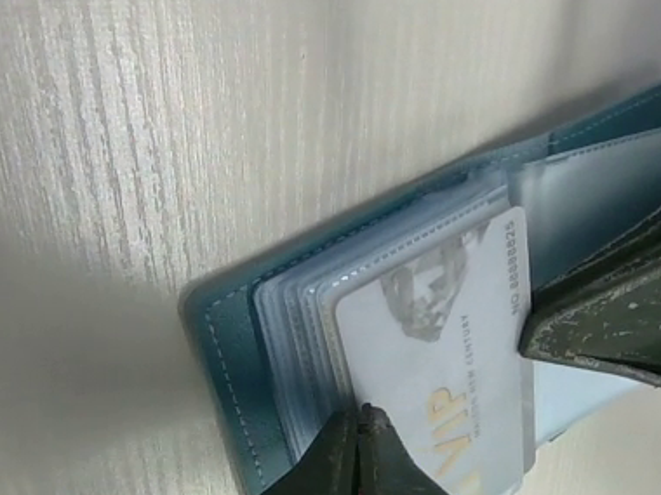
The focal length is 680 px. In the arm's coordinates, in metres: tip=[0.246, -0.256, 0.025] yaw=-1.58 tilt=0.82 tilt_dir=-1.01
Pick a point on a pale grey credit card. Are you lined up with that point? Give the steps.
Pale grey credit card: pixel (432, 329)
Going straight down, the gripper lands at: (317, 400)
Error right in the picture: about 0.018 m
Error up in the picture: about 0.019 m
Picture right, in the arm's axes = (cos(yaw), sin(yaw)) = (cos(-1.58), sin(-1.58)) = (-0.009, -1.000)
Picture up, in the arm's axes = (-sin(yaw), cos(yaw)) = (1.000, -0.009)
Move = error right * picture right + error up * picture up = 0.018 * (-0.009, -1.000) + 0.019 * (1.000, -0.009) = (0.019, -0.018) m
Target = tip + move = (0.246, -0.256) + (0.019, -0.018) = (0.265, -0.274) m
Length of the move = sqrt(0.019^2 + (-0.018)^2) = 0.026 m
Lined up (within 0.02 m)? 0.026 >= 0.02, so no
